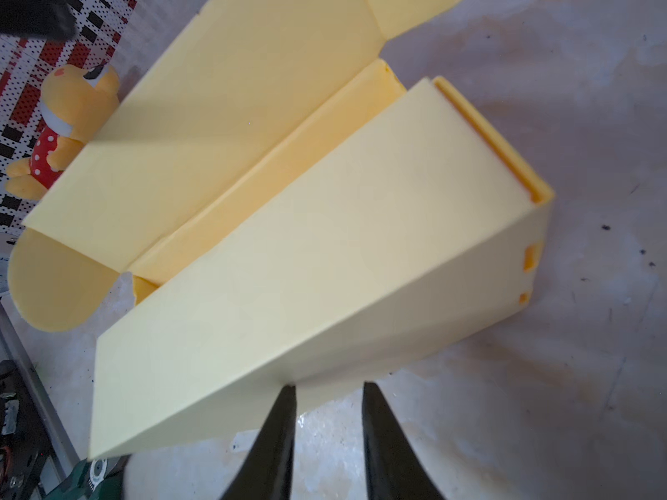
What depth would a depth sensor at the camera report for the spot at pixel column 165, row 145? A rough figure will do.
97 mm.
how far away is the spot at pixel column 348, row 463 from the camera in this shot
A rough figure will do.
155 mm.
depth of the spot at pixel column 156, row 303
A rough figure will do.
96 mm.
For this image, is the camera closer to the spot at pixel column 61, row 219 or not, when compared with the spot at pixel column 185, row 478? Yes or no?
Yes.
